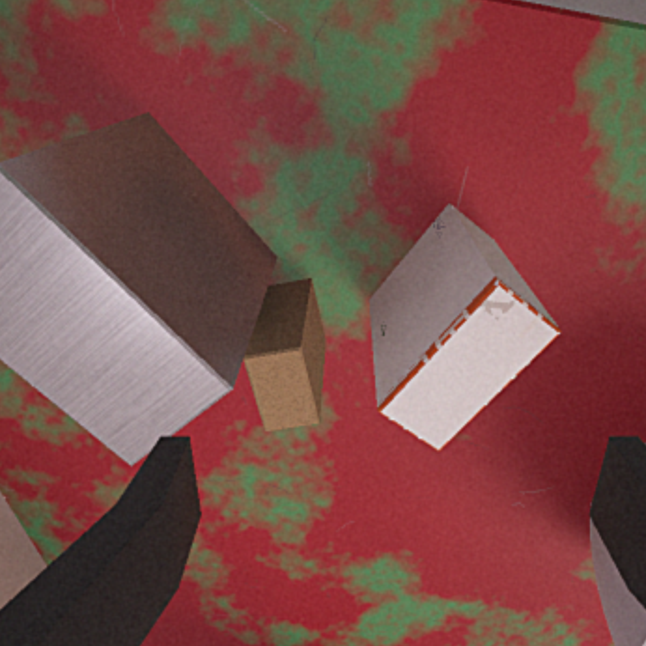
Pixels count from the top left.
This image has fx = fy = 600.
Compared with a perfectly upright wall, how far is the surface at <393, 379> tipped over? 1 degree.
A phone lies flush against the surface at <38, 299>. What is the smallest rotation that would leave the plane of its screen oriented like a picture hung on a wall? 90 degrees.
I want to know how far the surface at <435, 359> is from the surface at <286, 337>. 5.7 cm.
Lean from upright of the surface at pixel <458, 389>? 90 degrees.
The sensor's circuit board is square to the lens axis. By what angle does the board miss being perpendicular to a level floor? 66 degrees.
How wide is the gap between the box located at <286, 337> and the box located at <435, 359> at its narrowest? 2.2 cm.
